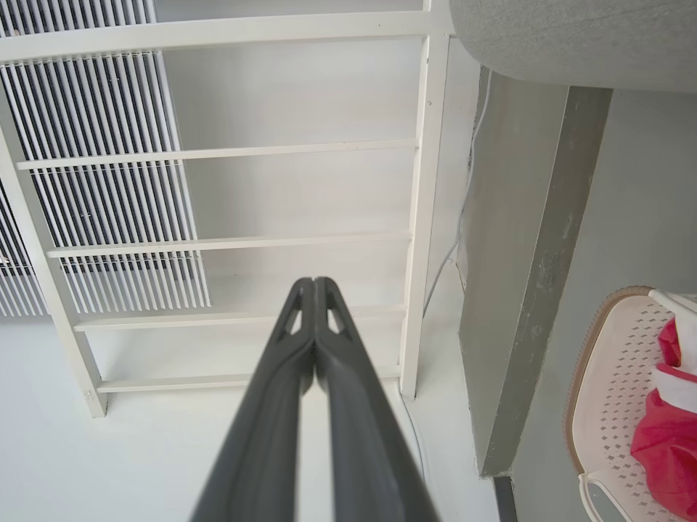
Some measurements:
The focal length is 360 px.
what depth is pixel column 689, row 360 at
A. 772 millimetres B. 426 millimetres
B.
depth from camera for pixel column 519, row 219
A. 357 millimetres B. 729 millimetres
B.
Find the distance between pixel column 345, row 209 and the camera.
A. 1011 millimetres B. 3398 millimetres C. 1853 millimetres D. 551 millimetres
A.
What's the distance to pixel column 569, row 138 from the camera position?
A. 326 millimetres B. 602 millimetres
B.
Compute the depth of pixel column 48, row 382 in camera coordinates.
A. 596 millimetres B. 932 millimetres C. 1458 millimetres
B.
